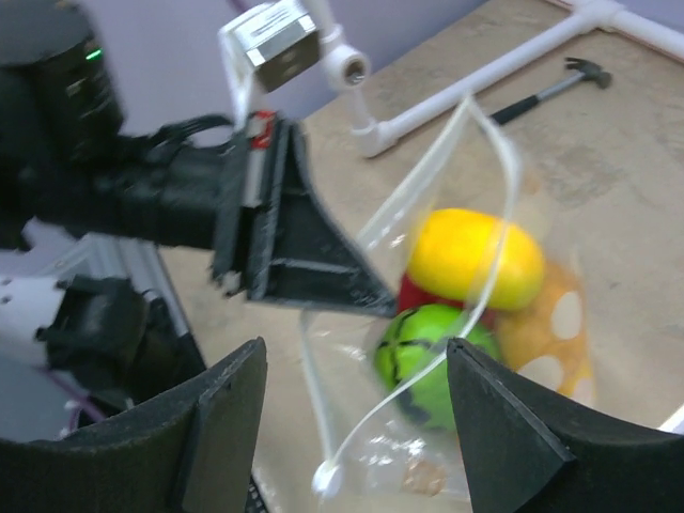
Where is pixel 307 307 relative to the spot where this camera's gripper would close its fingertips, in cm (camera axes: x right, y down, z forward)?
(-2.4, 0.0, 11.3)

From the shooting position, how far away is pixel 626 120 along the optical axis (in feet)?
1.684

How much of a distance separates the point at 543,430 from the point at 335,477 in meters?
0.193

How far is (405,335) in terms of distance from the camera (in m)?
0.283

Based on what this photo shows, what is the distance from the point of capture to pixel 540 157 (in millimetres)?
522

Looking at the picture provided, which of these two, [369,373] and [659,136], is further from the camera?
[659,136]

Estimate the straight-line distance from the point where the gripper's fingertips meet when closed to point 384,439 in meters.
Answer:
0.137

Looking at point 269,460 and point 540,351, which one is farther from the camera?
point 269,460

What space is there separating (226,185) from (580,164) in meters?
0.421

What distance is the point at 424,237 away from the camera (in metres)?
0.295

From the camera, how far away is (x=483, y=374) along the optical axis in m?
0.103

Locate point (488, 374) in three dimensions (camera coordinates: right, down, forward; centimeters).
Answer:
(3.3, 2.6, 10.1)

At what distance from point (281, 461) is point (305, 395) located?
62 millimetres

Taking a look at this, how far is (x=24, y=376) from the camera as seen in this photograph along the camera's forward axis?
57.2 centimetres

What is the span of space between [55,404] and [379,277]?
462 mm

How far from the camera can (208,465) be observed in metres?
0.091

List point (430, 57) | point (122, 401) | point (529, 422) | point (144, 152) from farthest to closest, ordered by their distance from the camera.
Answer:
1. point (430, 57)
2. point (122, 401)
3. point (144, 152)
4. point (529, 422)

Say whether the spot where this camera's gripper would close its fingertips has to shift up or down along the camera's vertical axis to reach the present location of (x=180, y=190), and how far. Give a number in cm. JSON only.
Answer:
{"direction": "up", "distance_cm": 6.2}

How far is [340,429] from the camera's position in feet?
0.843

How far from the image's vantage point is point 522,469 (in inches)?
3.09

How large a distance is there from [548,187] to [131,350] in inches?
17.60

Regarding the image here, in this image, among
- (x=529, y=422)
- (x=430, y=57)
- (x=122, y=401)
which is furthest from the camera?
(x=430, y=57)

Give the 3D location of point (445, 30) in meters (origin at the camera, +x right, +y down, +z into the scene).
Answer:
(0.162, -0.354, 0.721)

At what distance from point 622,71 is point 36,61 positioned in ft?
2.023

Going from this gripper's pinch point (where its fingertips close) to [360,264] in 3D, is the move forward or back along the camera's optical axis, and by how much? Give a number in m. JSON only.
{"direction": "forward", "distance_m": 0.118}

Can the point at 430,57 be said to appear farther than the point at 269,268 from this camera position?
Yes

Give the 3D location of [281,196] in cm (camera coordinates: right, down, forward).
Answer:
(-3.2, -3.2, 25.2)
